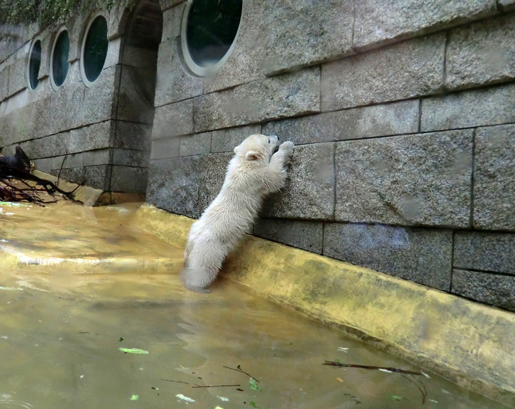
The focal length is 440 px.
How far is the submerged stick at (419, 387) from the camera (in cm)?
225.5
